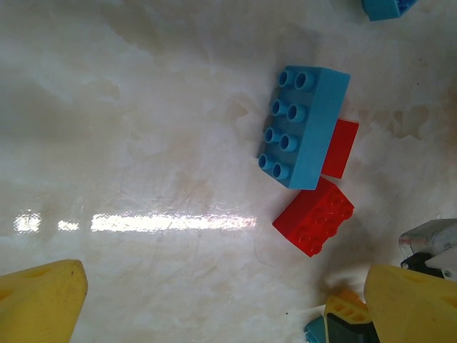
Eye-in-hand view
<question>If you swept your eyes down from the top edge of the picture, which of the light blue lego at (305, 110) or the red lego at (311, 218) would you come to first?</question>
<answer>The light blue lego.</answer>
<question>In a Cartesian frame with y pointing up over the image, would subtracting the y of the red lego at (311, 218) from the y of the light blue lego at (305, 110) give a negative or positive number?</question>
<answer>Positive.</answer>
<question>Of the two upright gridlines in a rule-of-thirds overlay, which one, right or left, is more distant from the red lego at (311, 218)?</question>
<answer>Left.</answer>
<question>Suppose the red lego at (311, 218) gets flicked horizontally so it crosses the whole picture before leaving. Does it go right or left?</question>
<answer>Left.</answer>
